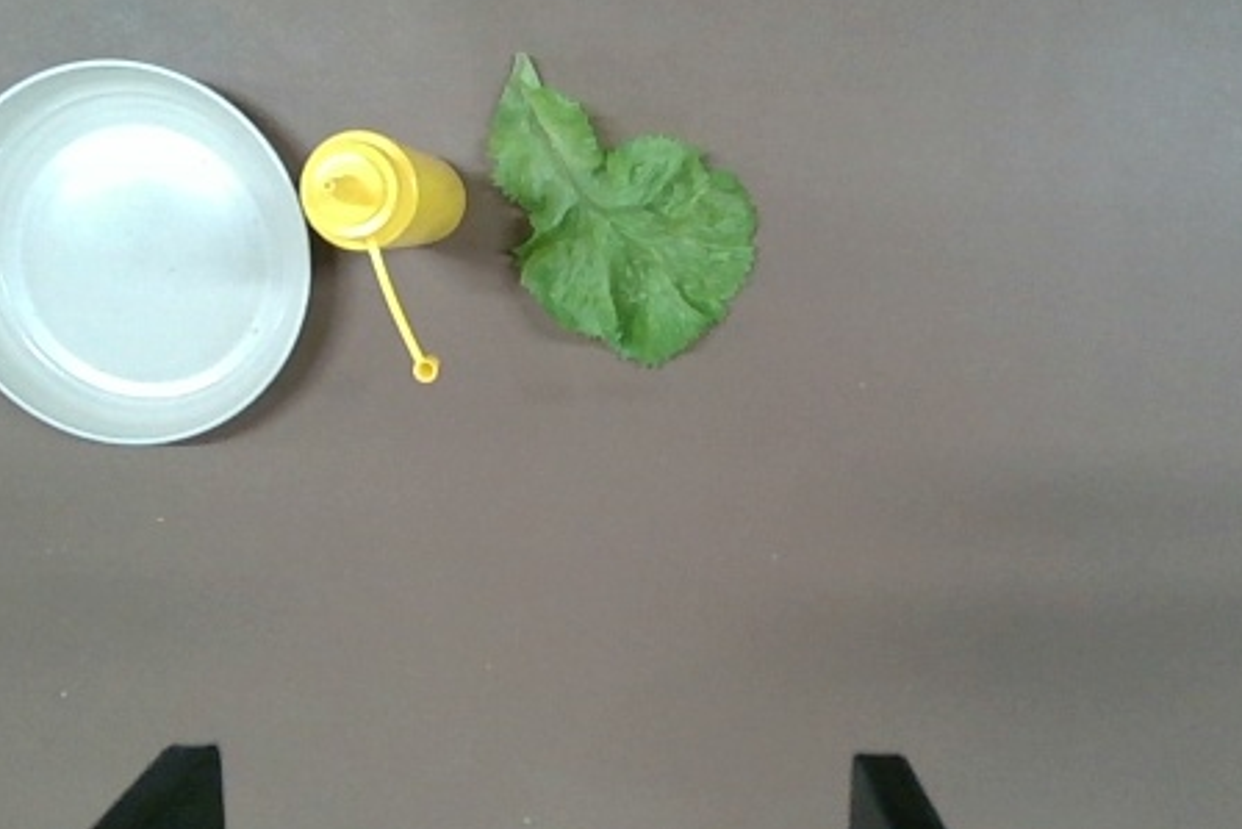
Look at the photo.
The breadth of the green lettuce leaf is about 14 cm.
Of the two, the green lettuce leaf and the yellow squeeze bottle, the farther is the green lettuce leaf.
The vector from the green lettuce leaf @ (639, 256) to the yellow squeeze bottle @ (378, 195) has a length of 17 cm.
